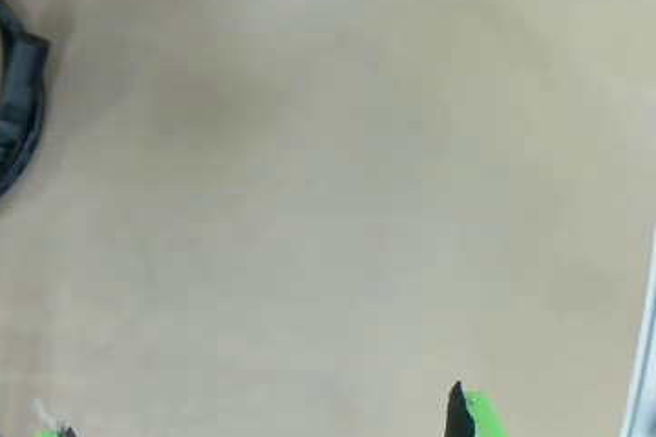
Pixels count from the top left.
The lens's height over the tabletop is 297mm.
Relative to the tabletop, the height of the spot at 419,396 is 0mm.
